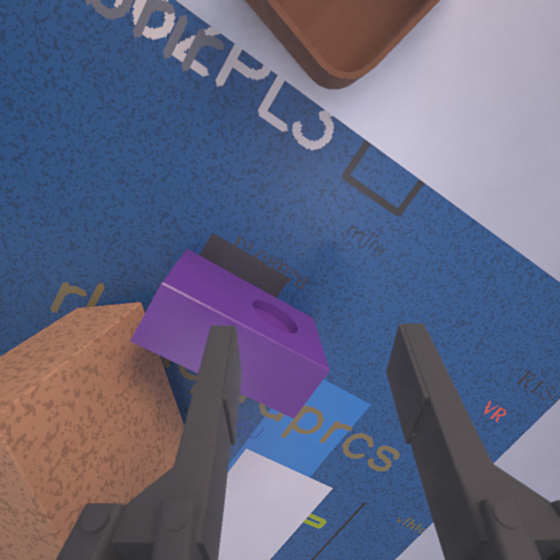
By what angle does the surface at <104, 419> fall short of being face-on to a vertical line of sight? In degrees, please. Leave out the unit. 75
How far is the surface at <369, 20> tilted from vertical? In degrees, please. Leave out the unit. 90
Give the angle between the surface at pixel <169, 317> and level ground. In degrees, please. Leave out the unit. 0
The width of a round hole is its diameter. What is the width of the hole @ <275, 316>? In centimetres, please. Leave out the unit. 2.4
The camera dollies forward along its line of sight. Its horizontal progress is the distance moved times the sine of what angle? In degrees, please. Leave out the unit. 20
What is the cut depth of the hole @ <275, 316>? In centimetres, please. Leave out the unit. 0.5
